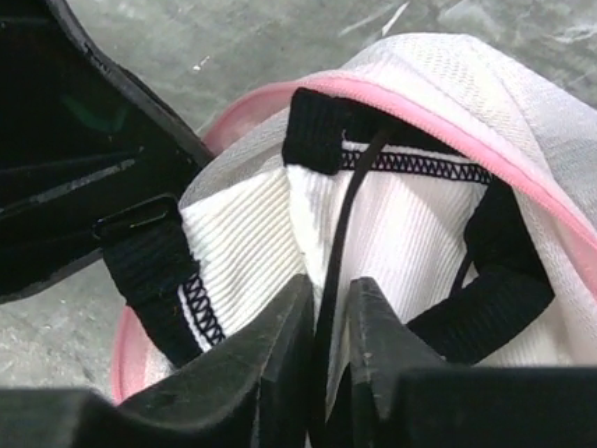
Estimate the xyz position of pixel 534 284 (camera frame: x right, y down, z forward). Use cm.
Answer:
(6.2, 1.6, 15.3)

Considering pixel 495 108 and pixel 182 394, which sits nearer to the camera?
pixel 182 394

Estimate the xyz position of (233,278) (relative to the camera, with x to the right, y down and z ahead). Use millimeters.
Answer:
(-15, 13, 150)

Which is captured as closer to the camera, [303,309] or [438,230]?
[303,309]

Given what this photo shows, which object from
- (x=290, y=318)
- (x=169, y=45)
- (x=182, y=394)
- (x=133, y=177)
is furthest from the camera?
(x=169, y=45)

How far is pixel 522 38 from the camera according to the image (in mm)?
233

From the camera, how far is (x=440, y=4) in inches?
9.26

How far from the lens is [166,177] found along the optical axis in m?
0.171

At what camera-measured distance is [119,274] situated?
0.153 meters

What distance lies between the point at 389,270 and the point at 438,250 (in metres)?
0.015

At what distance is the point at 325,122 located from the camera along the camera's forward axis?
146 millimetres

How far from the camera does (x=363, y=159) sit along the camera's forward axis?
0.149m

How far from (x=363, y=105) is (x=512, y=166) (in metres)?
0.039

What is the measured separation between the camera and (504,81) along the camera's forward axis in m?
0.157

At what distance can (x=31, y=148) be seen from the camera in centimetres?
13.6

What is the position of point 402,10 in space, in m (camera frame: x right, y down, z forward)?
(0.041, -0.085, 0.235)

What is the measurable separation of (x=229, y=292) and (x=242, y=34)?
0.125m

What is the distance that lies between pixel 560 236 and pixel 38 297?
18.2 cm

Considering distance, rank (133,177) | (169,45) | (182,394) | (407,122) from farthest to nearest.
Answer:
1. (169,45)
2. (133,177)
3. (407,122)
4. (182,394)

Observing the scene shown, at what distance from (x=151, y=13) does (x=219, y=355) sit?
0.182 metres

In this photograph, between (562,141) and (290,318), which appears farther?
(562,141)

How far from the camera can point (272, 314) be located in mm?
115
